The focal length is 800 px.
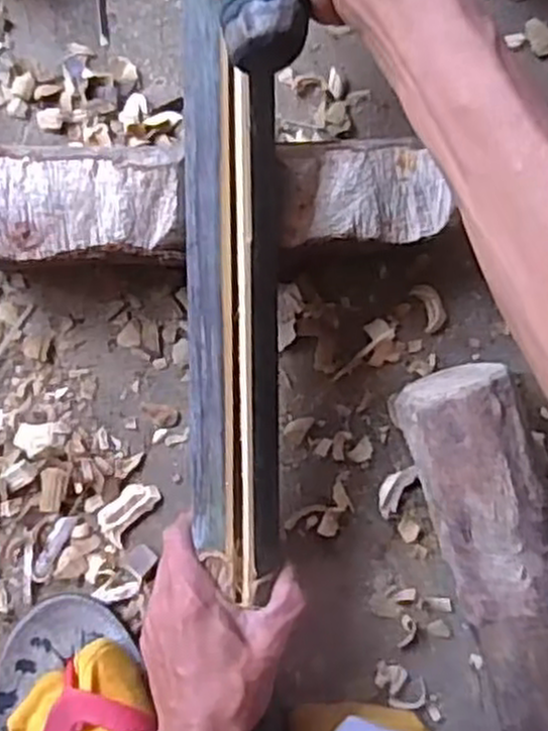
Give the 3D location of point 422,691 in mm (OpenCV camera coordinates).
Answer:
(96, 211, 547)

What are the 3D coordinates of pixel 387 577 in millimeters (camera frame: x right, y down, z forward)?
(74, 138, 543)

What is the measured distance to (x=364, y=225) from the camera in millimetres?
475

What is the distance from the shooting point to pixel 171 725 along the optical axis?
1.493 ft

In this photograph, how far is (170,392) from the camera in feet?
1.720

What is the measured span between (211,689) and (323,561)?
12.2 centimetres

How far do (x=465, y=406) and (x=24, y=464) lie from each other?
0.901 feet

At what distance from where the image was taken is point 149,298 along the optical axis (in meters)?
0.520

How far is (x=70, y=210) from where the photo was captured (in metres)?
0.453

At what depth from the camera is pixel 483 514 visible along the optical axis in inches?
19.00

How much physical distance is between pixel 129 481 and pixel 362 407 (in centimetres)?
16.1

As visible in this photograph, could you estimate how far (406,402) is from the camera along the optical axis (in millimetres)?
501

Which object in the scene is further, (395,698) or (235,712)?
(395,698)

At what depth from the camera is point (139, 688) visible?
498 mm

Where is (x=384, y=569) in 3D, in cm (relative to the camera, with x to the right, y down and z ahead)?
(7.2, 13.3, 54.3)

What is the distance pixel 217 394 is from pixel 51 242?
13.1 cm

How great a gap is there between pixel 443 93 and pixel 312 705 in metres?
0.398

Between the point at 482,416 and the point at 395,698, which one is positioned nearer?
the point at 482,416

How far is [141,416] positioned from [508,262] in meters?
0.295

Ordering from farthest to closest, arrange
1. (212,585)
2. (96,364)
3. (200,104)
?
(96,364)
(212,585)
(200,104)

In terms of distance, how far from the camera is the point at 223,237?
0.433 meters

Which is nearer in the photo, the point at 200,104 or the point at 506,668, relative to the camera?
the point at 200,104

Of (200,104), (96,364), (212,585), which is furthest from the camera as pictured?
(96,364)
